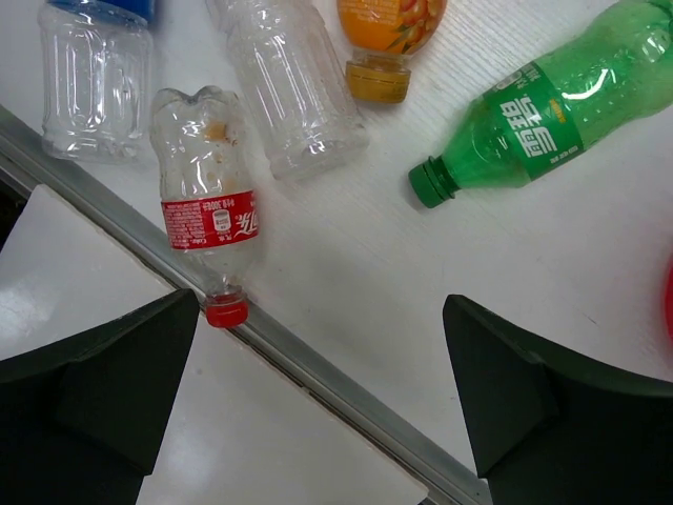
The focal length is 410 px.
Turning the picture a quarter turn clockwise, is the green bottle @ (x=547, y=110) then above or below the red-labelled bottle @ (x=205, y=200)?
Below

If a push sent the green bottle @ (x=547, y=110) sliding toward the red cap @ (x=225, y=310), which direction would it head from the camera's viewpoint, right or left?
Left

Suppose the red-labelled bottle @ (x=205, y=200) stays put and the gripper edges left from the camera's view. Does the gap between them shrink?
Yes

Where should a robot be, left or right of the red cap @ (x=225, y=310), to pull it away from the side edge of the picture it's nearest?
Right

